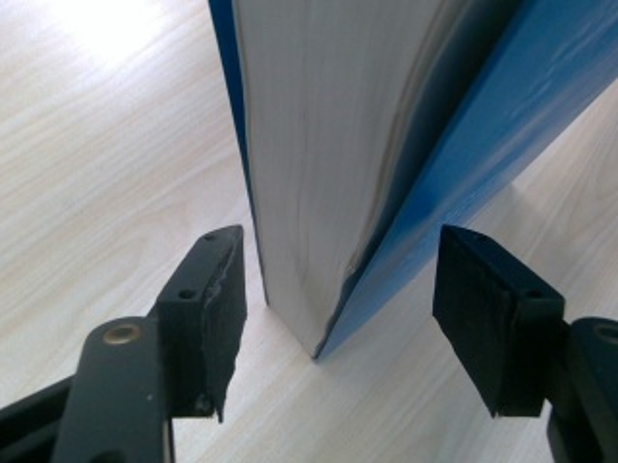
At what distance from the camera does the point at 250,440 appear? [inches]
7.8 in
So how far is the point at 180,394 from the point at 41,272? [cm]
19.0 cm
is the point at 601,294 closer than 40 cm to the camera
Yes
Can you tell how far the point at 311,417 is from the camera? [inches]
8.1 in
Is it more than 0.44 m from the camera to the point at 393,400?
No
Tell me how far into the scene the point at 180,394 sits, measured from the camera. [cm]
7.6 cm
